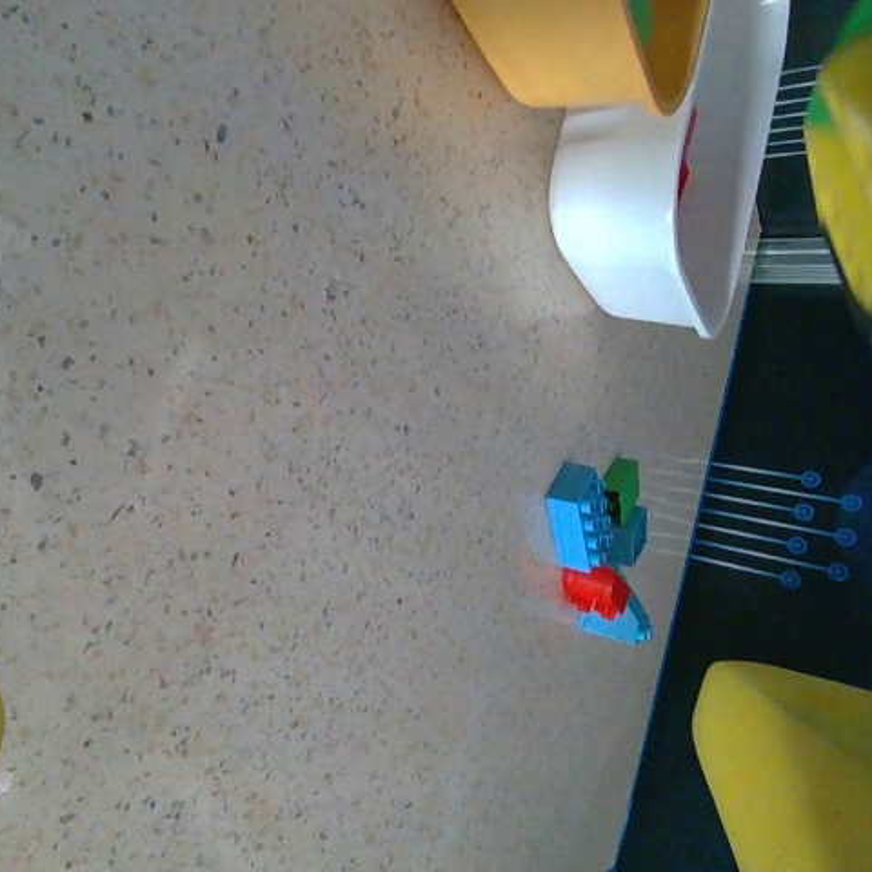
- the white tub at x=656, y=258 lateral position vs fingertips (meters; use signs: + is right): +0.143
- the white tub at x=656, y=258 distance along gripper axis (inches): 10.4
